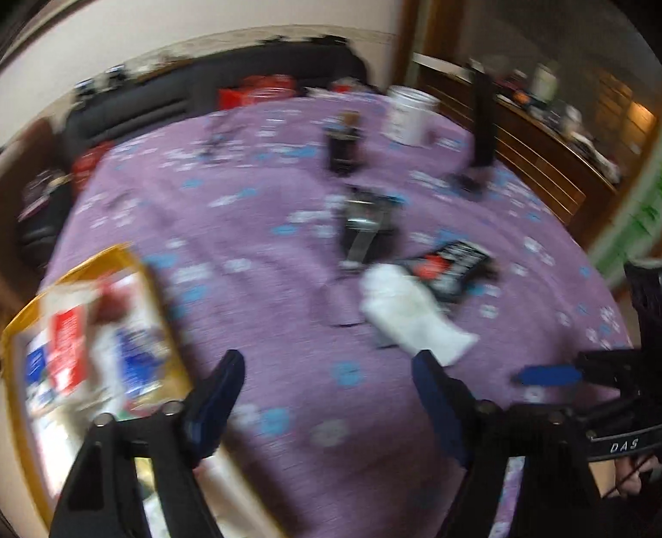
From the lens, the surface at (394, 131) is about 18.2 inches away.
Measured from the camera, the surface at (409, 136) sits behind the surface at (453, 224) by 4.7 inches.
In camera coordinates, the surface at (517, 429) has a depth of 2.1 inches.
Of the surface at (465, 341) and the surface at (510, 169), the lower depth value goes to the surface at (465, 341).
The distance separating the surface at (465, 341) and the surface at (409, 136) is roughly 16.1 inches.
